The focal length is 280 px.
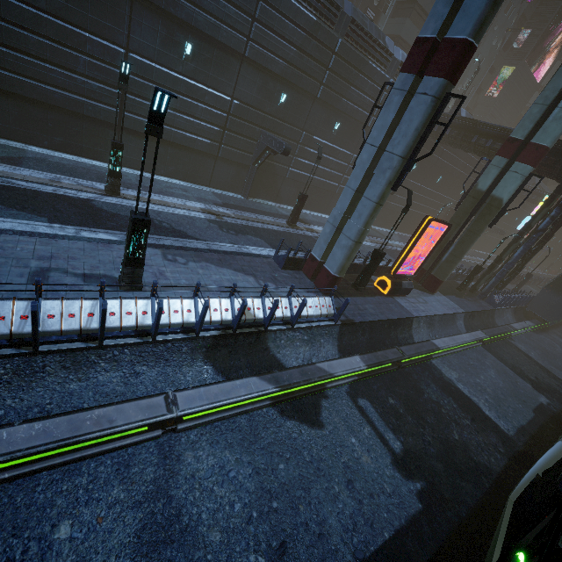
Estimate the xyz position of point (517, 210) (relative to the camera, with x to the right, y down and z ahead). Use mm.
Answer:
(41136, -12287, 48844)

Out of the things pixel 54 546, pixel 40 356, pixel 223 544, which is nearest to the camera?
pixel 54 546

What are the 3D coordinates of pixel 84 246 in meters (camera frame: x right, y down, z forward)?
(-6.81, -1.20, 9.75)

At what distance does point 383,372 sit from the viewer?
1197 cm

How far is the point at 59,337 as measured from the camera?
6430 millimetres

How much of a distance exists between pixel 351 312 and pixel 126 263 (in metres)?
9.48

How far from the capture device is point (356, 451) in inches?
330

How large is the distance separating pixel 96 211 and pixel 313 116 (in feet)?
56.0

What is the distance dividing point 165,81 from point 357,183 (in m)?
12.7

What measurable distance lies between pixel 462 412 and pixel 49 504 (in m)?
13.8

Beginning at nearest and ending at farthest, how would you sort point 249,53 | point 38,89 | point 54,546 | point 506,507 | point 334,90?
point 54,546 < point 506,507 < point 38,89 < point 249,53 < point 334,90

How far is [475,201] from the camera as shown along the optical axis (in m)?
17.8

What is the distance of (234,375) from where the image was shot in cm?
880

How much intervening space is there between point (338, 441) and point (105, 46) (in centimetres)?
2030

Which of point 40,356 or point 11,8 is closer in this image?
point 40,356

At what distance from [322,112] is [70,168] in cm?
1732

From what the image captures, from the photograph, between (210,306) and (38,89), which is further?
(38,89)

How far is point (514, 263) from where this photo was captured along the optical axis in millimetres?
22016

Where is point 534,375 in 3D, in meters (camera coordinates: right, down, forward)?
(16.13, 6.01, 17.89)

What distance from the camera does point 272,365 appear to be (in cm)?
971

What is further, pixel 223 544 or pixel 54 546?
pixel 223 544

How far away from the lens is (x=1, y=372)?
5867mm

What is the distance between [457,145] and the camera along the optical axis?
26250 millimetres
